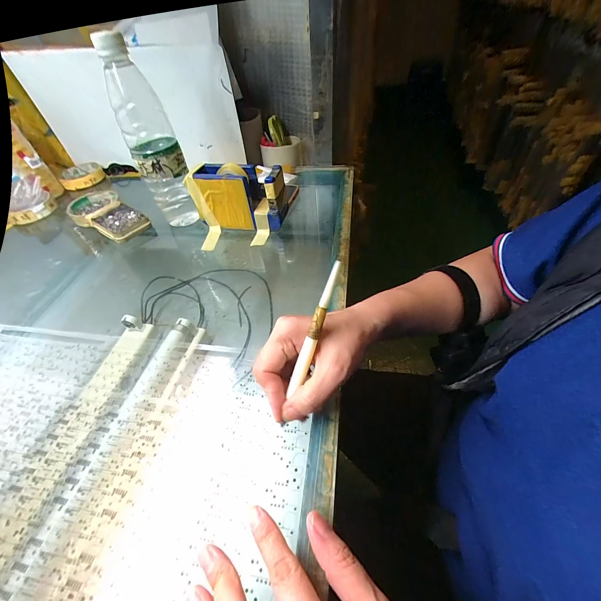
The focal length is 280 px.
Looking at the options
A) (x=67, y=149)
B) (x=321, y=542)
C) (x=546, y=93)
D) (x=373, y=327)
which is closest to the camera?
(x=321, y=542)

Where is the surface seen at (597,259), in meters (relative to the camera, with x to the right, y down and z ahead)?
(0.192, -0.027, 0.181)

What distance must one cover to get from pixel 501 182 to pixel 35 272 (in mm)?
1854

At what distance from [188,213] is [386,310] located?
371mm

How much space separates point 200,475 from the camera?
8.41 inches

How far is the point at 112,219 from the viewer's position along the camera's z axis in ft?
1.557

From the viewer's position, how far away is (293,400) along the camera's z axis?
20.9 cm

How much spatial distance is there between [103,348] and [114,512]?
16.5cm

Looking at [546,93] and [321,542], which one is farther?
[546,93]

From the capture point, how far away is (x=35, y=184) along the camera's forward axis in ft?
1.771

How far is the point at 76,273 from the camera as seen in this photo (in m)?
0.688

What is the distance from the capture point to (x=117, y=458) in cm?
22.9

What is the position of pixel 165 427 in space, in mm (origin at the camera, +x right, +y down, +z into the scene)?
(-117, 109, 241)

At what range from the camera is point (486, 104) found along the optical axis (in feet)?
5.283

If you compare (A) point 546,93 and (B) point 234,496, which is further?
(A) point 546,93

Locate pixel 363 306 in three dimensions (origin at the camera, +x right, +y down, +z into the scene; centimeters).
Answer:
(5.7, 0.6, 25.3)

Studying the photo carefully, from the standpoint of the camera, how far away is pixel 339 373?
20.5cm

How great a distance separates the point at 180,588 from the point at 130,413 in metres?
0.136

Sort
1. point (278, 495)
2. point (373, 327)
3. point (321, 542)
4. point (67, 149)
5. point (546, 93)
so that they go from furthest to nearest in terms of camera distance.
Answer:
point (546, 93) > point (67, 149) > point (373, 327) > point (278, 495) > point (321, 542)

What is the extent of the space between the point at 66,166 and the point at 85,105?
192 mm

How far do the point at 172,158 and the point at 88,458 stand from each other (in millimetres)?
364

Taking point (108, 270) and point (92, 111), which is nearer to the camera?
point (92, 111)

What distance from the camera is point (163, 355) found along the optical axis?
28.9 centimetres
